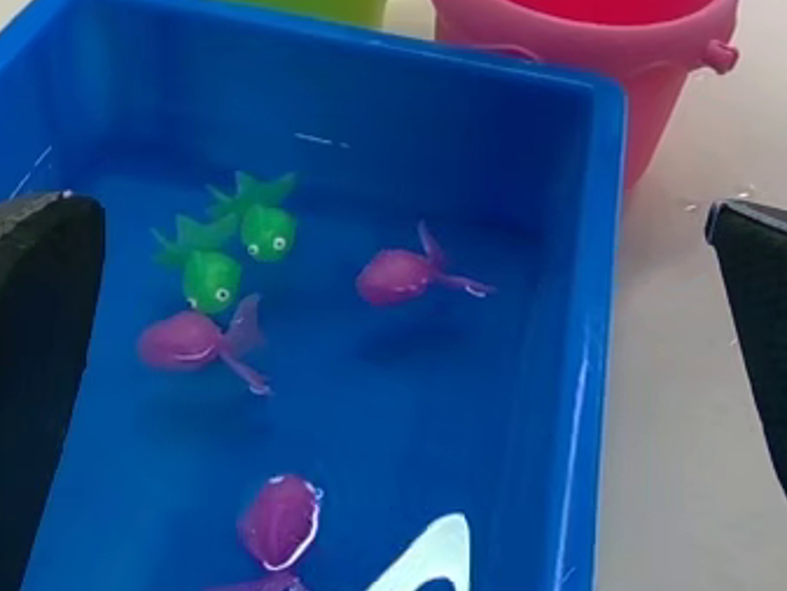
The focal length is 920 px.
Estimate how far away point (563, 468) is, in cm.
18.8
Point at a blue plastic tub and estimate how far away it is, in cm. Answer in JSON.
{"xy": [127, 94], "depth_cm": 33.0}
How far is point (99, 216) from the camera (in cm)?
9.4
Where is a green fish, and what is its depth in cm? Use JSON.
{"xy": [267, 230], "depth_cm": 30.7}
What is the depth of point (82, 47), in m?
0.316
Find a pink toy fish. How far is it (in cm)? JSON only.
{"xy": [180, 344], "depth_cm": 27.1}
